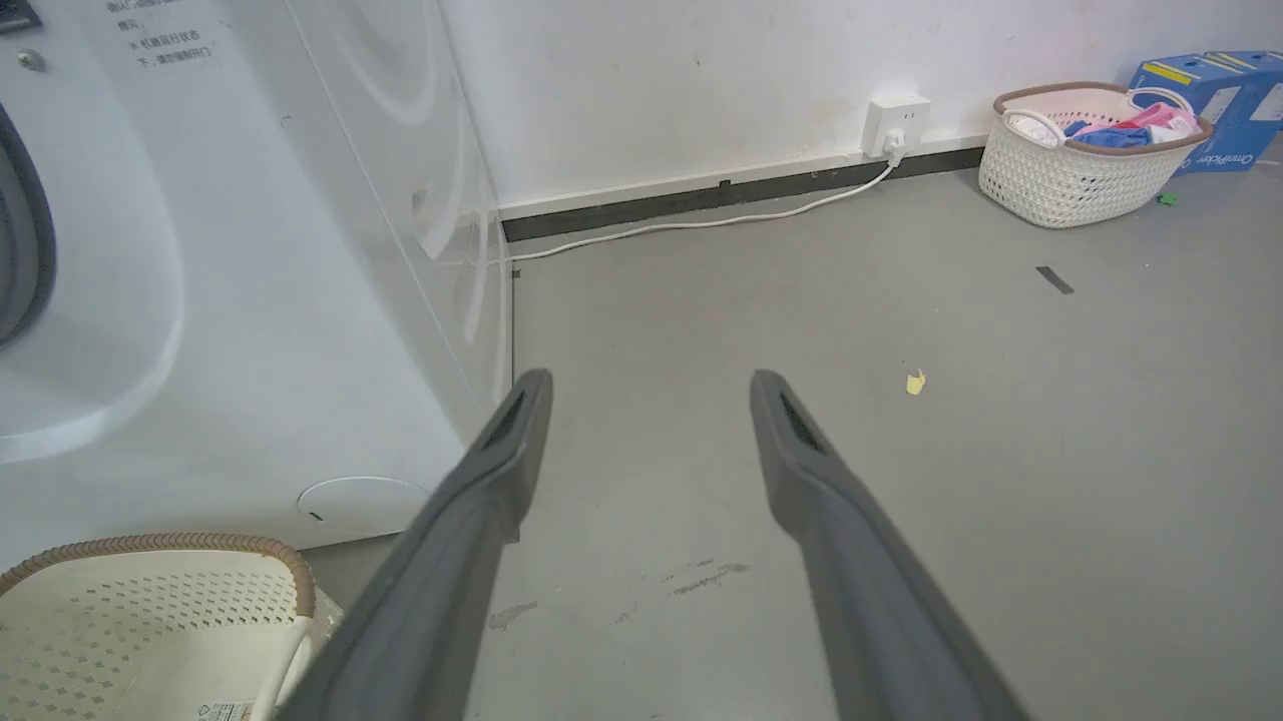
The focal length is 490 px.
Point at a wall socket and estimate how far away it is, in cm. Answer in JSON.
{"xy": [897, 111], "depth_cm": 79.6}
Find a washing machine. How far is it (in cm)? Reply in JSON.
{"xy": [256, 326], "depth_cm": 28.1}
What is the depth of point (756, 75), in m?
0.742
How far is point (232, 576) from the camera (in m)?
0.387
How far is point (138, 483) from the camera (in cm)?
35.9
